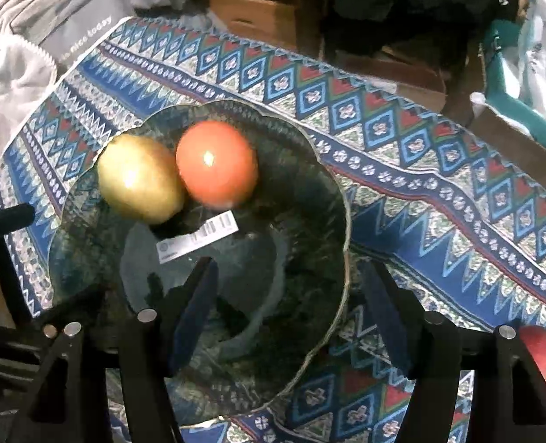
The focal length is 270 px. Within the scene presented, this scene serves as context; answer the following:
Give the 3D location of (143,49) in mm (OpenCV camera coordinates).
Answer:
(-201, -251, 314)

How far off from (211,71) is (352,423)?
358mm

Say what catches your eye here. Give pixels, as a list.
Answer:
- glass plate (301, 157)

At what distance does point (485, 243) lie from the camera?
0.558 feet

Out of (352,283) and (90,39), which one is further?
(90,39)

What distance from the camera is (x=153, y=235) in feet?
0.741

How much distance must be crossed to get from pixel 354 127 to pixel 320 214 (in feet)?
0.326

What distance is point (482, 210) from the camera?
17.2 centimetres

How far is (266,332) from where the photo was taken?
17.8cm

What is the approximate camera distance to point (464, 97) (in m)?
0.368

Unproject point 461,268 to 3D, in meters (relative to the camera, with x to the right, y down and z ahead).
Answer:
(0.138, 0.038, 0.164)

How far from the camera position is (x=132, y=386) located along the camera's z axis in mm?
50

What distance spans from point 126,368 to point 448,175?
21.7 cm

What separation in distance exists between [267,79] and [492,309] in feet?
0.983

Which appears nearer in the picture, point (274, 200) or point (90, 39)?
point (274, 200)

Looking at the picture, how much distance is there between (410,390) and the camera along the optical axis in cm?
14.7

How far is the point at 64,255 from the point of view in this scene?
8.74 inches

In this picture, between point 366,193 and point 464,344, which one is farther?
point 366,193
